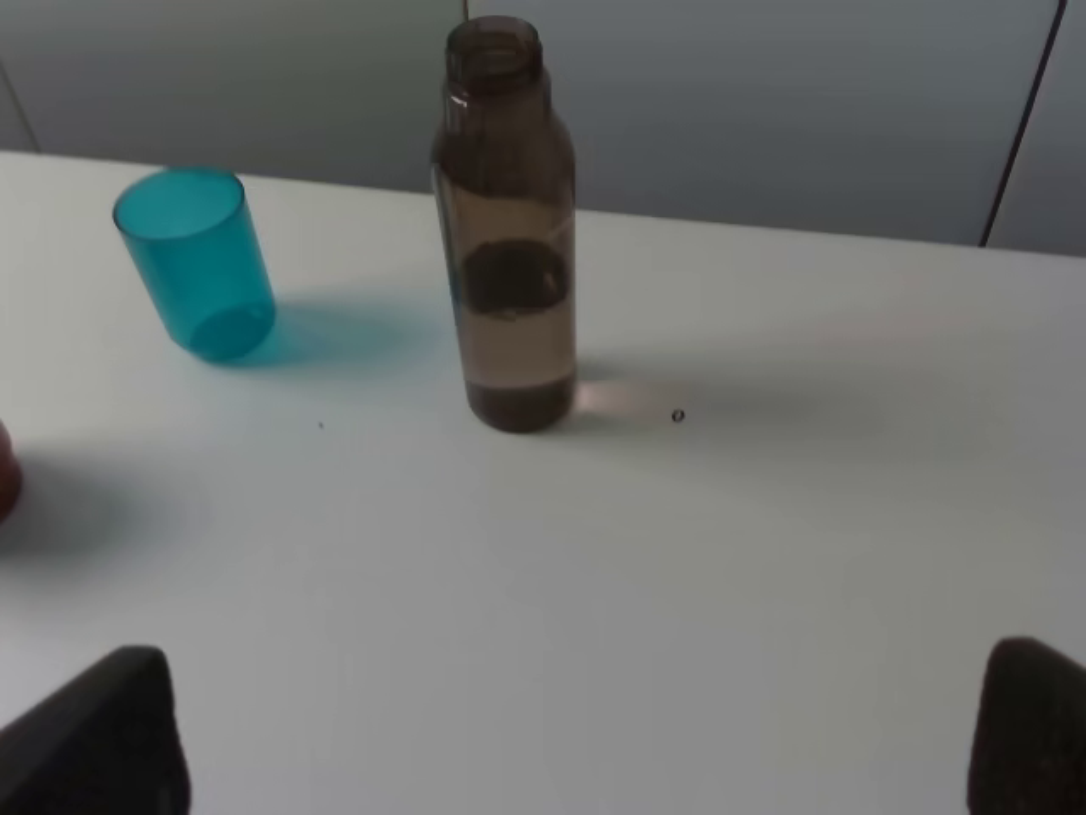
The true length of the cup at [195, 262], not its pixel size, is 10 cm.
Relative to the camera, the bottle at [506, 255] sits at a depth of 43 cm.
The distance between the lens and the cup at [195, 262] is 52 cm.
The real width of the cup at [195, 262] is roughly 6 cm.
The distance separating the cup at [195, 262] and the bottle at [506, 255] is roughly 18 cm.
